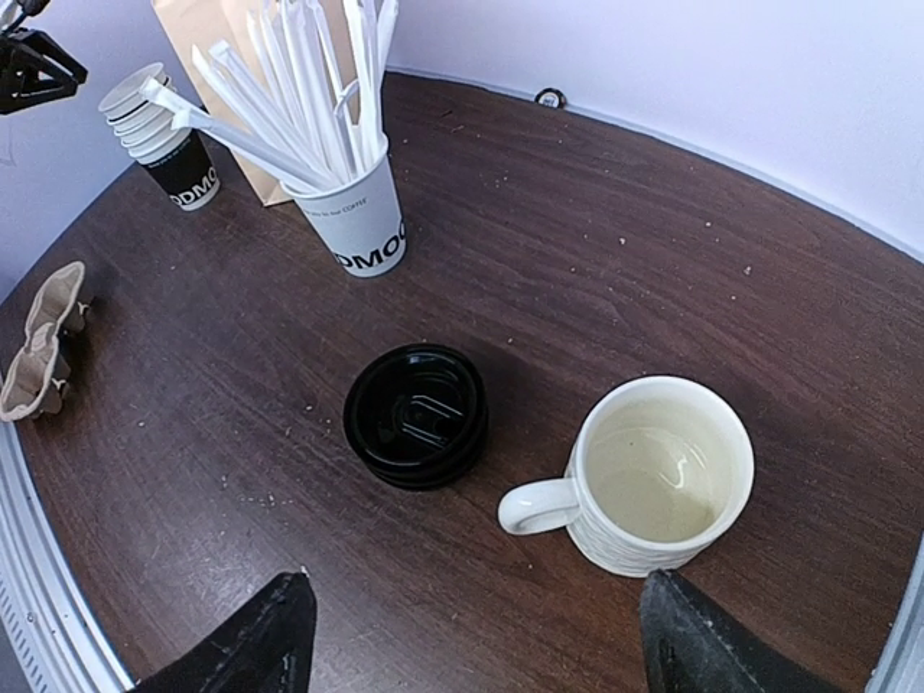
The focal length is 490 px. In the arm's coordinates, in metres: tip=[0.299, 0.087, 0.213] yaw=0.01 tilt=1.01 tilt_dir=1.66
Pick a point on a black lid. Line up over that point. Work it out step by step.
Black lid: at (415, 410)
Going straight down, the gripper lands at: (521, 622)
Gap right in the image ~ -0.061 m
Gap up in the image ~ 0.132 m
Image right, in the arm's axes = (cos(yaw), sin(yaw)) = (cos(0.01), sin(0.01)) = (1.000, 0.010)
Image up, in the arm's axes = (-sin(yaw), cos(yaw)) = (-0.010, 1.000)
Move = gap right * image right + gap up * image up = -0.061 * (1.000, 0.010) + 0.132 * (-0.010, 1.000) = (-0.062, 0.131) m
Goal = tip + move = (0.299, 0.087) + (-0.062, 0.131) = (0.237, 0.218) m
Distance to move = sqrt((-0.062)**2 + 0.131**2) = 0.145 m
Already lined up (within 0.02 m)? 0.145 >= 0.02, so no
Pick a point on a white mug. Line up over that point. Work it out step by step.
White mug: at (656, 484)
Going straight down, the gripper lands at: (521, 622)
Gap right in the image ~ 0.089 m
Gap up in the image ~ 0.078 m
Image right, in the arm's axes = (cos(yaw), sin(yaw)) = (cos(0.01), sin(0.01)) = (1.000, 0.010)
Image up, in the arm's axes = (-sin(yaw), cos(yaw)) = (-0.010, 1.000)
Move = gap right * image right + gap up * image up = 0.089 * (1.000, 0.010) + 0.078 * (-0.010, 1.000) = (0.088, 0.079) m
Goal = tip + move = (0.299, 0.087) + (0.088, 0.079) = (0.387, 0.166) m
Distance to move = sqrt(0.088**2 + 0.079**2) = 0.118 m
Already lined up (within 0.02 m)? 0.118 >= 0.02, so no
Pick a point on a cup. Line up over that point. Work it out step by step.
Cup: at (354, 217)
Going straight down, the gripper lands at: (521, 622)
Gap right in the image ~ -0.104 m
Gap up in the image ~ 0.269 m
Image right, in the arm's axes = (cos(yaw), sin(yaw)) = (cos(0.01), sin(0.01)) = (1.000, 0.010)
Image up, in the arm's axes = (-sin(yaw), cos(yaw)) = (-0.010, 1.000)
Move = gap right * image right + gap up * image up = -0.104 * (1.000, 0.010) + 0.269 * (-0.010, 1.000) = (-0.107, 0.268) m
Goal = tip + move = (0.299, 0.087) + (-0.107, 0.268) = (0.192, 0.355) m
Distance to move = sqrt((-0.107)**2 + 0.268**2) = 0.289 m
Already lined up (within 0.02 m)? 0.289 >= 0.02, so no
